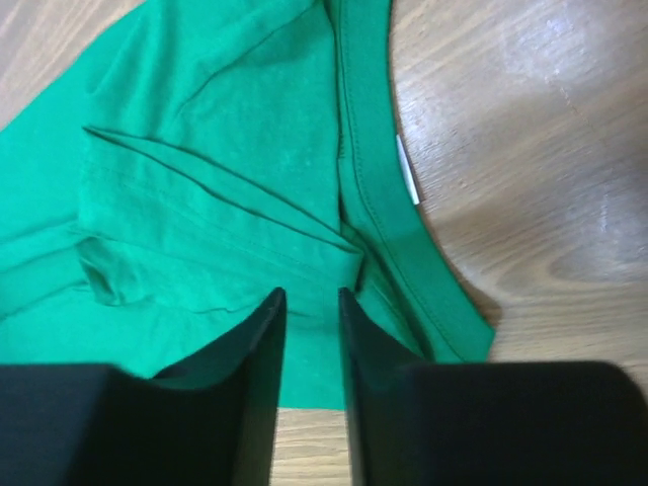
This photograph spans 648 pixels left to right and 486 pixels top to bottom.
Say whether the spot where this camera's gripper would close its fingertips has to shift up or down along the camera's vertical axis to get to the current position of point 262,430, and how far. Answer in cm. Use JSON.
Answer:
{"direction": "down", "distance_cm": 2.6}

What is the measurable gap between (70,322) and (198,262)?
0.194m

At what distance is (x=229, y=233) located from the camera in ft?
0.703

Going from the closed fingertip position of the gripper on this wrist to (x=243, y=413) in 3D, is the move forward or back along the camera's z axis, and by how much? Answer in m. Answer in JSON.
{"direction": "back", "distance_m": 0.071}

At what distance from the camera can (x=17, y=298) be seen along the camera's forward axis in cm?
37.6

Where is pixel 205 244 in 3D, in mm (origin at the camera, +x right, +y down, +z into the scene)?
(-67, 0, 219)

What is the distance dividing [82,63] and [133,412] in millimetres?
247

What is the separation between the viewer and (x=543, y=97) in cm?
14.0

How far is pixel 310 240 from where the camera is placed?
19.4 centimetres

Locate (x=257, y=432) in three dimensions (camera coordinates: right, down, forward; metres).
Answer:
(-0.016, 0.043, 0.091)

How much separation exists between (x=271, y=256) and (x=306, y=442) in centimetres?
12.9

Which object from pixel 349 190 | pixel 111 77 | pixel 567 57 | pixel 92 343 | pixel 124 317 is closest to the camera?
pixel 567 57

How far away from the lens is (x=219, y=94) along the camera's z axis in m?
0.192

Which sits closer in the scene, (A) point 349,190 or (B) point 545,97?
(B) point 545,97

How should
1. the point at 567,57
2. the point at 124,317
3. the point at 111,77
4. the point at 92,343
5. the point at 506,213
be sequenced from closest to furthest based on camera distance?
1. the point at 567,57
2. the point at 506,213
3. the point at 111,77
4. the point at 124,317
5. the point at 92,343

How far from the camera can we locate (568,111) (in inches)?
5.41

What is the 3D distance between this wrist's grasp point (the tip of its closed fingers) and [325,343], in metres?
0.074

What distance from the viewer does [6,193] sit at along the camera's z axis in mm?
322

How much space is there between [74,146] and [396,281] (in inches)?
8.97

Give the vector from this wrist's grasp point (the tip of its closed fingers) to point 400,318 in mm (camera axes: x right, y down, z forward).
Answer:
(40, 14, 36)

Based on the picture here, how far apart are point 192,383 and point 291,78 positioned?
0.146 meters

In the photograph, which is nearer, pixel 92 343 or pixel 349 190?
pixel 349 190

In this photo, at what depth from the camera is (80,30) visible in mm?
234

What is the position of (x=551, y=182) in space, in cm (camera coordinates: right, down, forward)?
(8.4, -2.3, 14.7)

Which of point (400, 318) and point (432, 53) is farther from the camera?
point (400, 318)

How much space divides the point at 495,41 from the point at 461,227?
0.071 meters

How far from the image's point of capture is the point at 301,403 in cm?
23.7
